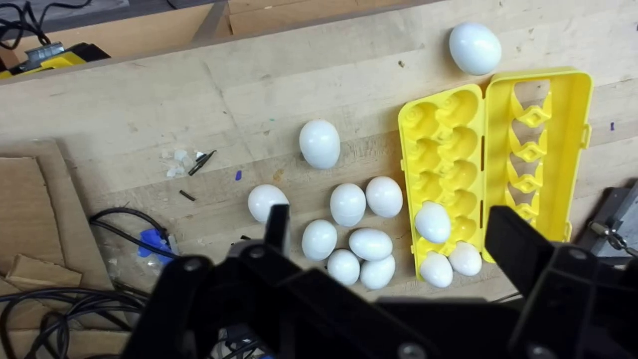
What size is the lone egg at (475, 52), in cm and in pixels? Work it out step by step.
Real size ≈ 5.4 cm
Endpoints: (475, 23), (475, 75)
Size in pixels = 75 - 23 = 52 px
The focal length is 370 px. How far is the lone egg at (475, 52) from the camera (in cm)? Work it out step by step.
Distance from the camera = focal length * real size / size in pixels = 370 * 5.4 / 52 = 38.4 cm
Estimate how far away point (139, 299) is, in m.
0.485
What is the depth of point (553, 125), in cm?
43.8
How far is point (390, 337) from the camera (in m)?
0.073
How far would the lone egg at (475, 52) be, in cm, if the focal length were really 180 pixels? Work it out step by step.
Distance from the camera = focal length * real size / size in pixels = 180 * 5.4 / 52 = 18.7 cm
